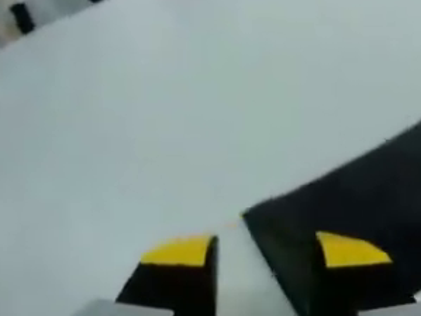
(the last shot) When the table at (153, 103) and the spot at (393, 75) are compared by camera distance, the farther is the table at (153, 103).
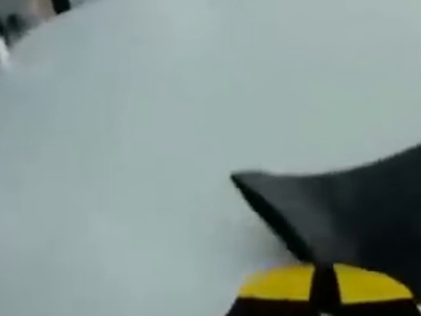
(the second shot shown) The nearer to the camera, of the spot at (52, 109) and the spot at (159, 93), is the spot at (159, 93).
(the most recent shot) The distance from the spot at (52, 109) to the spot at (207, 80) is 27 cm.
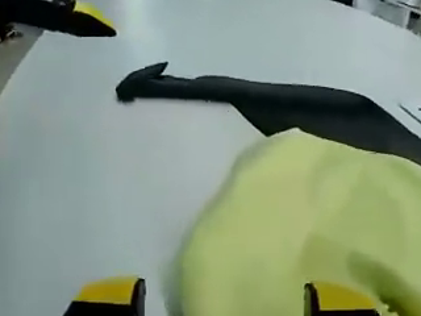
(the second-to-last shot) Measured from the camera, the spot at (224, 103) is 29 cm away.
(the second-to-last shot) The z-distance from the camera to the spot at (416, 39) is 27 cm.
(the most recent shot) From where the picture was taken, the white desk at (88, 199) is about 20 cm away.
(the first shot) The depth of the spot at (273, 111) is 23 cm.
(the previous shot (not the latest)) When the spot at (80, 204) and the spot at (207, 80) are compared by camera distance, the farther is the spot at (207, 80).
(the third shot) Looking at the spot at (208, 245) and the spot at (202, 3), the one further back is the spot at (202, 3).
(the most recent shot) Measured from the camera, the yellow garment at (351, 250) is 16 cm away.
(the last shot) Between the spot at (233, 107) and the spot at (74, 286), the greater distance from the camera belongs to the spot at (233, 107).
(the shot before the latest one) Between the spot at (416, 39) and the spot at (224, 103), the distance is 22 cm.
